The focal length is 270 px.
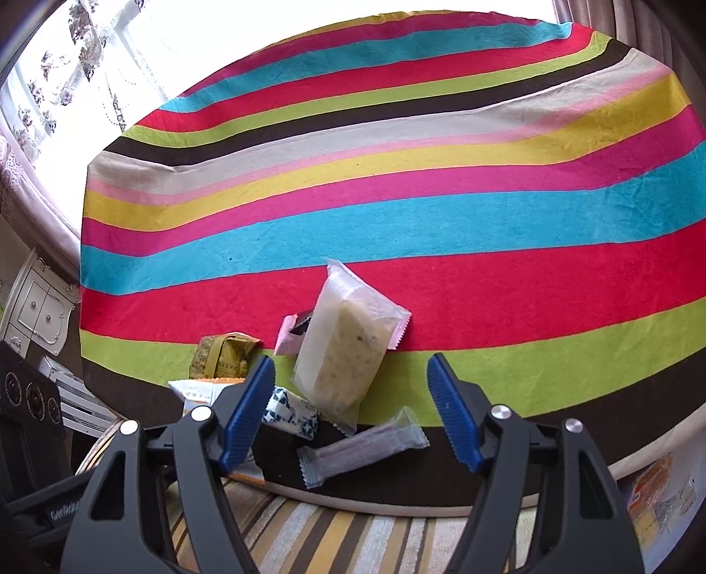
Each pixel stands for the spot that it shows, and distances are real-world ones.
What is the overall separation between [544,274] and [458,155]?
0.158m

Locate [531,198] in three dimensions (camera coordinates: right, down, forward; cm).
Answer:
(15.3, -7.9, 18.7)

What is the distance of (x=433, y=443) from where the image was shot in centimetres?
12.2

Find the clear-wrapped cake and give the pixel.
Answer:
(349, 353)

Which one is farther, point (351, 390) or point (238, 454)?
point (351, 390)

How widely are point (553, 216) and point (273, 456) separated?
0.880 ft

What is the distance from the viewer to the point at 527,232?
0.172 meters

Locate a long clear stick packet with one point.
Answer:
(361, 451)

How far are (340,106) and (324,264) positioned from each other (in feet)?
0.958

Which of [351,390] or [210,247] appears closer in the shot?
[351,390]

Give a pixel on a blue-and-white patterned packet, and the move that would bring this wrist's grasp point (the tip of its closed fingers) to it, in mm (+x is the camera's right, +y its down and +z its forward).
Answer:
(294, 413), offset (-32, 28, 1)

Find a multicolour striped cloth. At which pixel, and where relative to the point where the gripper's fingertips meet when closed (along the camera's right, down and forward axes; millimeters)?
(396, 199), offset (38, -116, 96)

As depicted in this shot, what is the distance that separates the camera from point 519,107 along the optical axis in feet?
0.756

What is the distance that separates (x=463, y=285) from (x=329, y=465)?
13.4 centimetres

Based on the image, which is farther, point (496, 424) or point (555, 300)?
point (555, 300)

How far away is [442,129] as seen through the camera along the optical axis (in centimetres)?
27.3

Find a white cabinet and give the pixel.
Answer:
(40, 309)

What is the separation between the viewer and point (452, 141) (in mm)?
256

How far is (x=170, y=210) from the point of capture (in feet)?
1.137

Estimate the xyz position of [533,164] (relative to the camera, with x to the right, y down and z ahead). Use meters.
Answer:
(0.182, -0.127, 0.208)

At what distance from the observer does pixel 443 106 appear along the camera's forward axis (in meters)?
0.293

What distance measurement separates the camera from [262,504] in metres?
0.121
